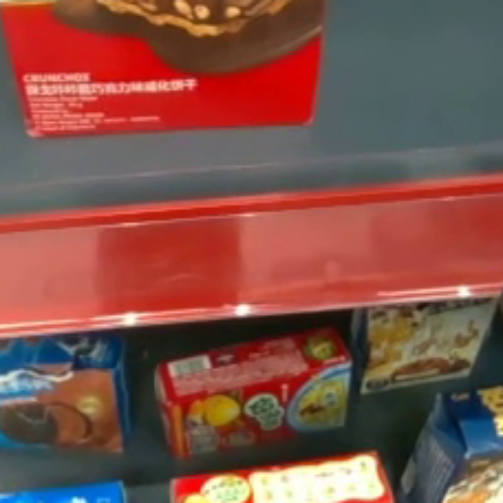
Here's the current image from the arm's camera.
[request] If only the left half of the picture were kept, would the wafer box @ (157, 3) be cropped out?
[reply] No.
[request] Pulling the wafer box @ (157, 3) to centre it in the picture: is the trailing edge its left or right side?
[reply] Left.
